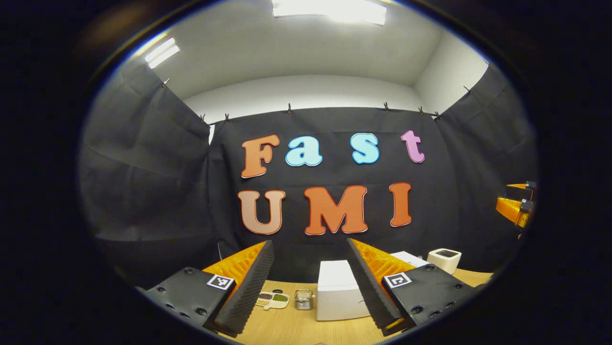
Camera distance of pixel (360, 282)? Answer in a sentence.
=> I'd say 87 millimeters.
I want the one farther from the camera, pixel (242, 125) or pixel (243, 219). Answer in a sentence.
=> Pixel (242, 125) is further.
how much behind pixel (187, 117) is pixel (219, 112)
Tell me briefly.
=> Close to 873 millimeters.
What depth would a depth sensor at the camera report for pixel (348, 118)? Tell me briefly.
=> About 993 millimeters.
How far away from the viewer does pixel (202, 122) sit? Answer in a sentence.
=> The depth is 968 millimeters.
Between pixel (202, 122) and pixel (360, 282), how far is it? Tell me briefly.
=> roughly 1368 millimeters
What distance is there between pixel (219, 112) and pixel (348, 118)? Tell me briefly.
=> Straight line: 1676 millimeters.
Please estimate how far pixel (243, 219) lies from pixel (187, 117). Tell me briefly.
=> Close to 919 millimeters.
